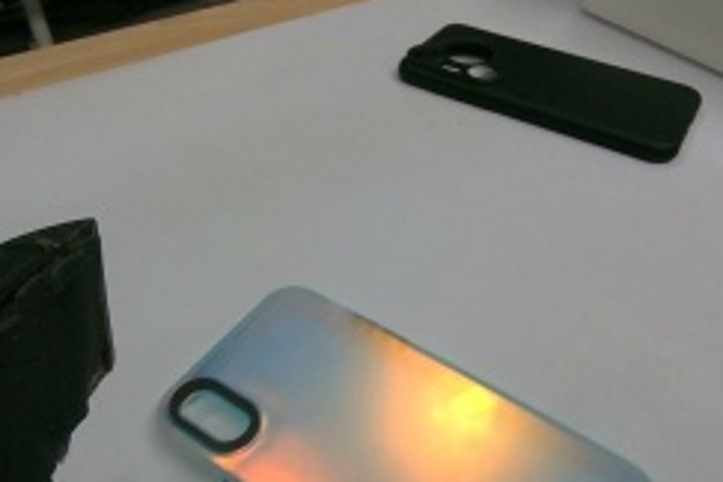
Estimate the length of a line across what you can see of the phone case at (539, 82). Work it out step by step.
True size ≈ 15.6 cm
Opposite edges: (422, 45), (686, 130)
Apparent size = √((686 − 422)² + (130 − 45)²) = 277 px
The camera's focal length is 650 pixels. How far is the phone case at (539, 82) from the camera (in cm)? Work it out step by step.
Depth = focal length × true size ÷ apparent size = 650 × 15.6 ÷ 277 = 36.6 cm
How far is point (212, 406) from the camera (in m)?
0.206
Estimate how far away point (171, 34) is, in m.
0.473
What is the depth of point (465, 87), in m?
0.364
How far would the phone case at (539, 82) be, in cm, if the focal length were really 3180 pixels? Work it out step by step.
Depth = focal length × true size ÷ apparent size = 3180 × 15.6 ÷ 277 = 179.1 cm
